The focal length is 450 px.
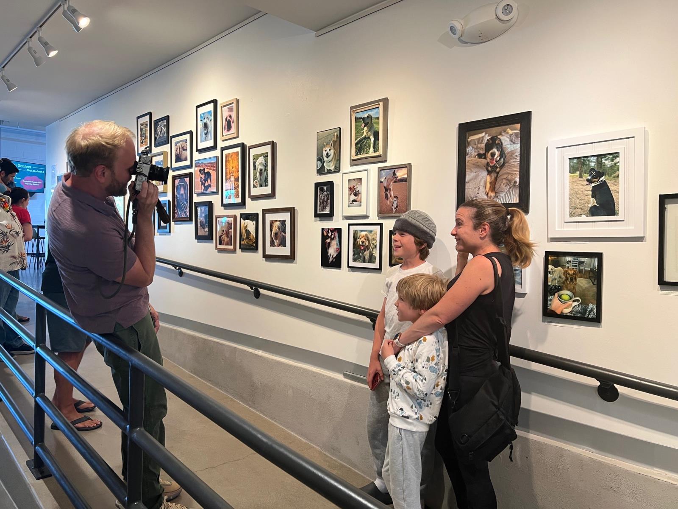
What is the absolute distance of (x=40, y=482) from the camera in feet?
6.59

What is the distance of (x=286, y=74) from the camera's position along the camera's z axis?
3273 millimetres

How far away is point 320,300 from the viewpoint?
290 cm

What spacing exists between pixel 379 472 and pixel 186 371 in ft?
8.17

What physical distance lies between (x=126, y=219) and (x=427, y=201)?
1.49 meters

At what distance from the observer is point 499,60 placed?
7.00ft

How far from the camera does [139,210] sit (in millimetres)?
1595

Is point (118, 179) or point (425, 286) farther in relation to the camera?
point (425, 286)

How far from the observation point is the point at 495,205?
1.90m

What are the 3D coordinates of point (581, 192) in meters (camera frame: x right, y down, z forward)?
(1.01, -0.26, 1.87)

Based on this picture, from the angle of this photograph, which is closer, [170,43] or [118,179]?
[118,179]

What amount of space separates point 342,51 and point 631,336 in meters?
2.26

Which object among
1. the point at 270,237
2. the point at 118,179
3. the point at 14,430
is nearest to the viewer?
the point at 118,179

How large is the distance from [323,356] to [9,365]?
177 cm

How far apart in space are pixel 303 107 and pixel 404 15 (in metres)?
0.95

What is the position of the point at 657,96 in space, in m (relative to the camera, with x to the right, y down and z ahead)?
(1.20, -0.59, 1.69)

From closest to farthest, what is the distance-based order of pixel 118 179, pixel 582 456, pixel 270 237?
pixel 118 179, pixel 582 456, pixel 270 237

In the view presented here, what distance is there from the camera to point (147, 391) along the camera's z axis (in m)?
1.68

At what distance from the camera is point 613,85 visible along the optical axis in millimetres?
1798

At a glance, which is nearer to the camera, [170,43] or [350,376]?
[350,376]

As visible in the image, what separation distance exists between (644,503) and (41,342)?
2.56 metres

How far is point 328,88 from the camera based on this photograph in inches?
117

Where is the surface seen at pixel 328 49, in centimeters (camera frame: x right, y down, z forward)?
(-7, -135, 297)
